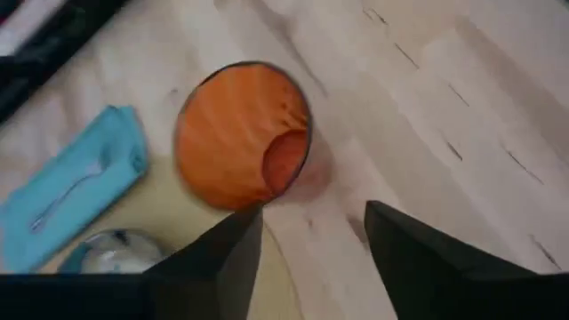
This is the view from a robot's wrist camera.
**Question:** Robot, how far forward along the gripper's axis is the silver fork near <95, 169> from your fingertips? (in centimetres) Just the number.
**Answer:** 22.1

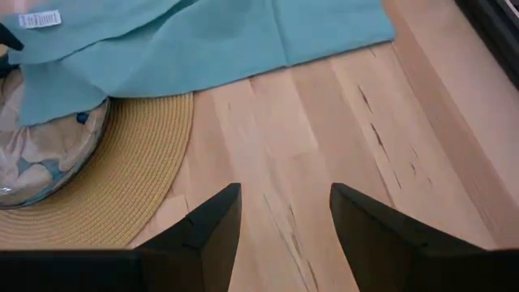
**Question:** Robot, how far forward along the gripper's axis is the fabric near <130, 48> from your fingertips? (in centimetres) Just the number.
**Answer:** 23.4

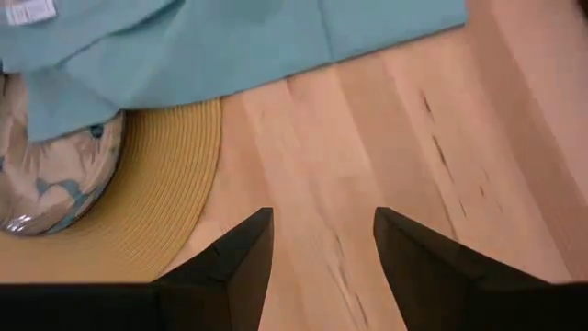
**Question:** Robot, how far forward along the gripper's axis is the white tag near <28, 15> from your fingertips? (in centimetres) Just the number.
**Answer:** 23.5

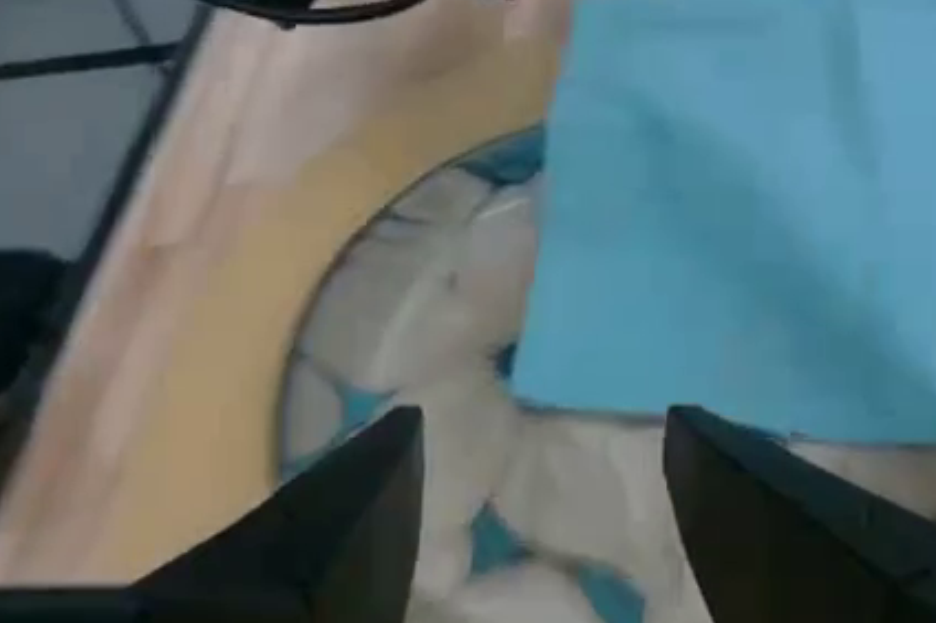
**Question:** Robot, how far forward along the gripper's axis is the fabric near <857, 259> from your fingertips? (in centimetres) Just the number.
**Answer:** 11.1

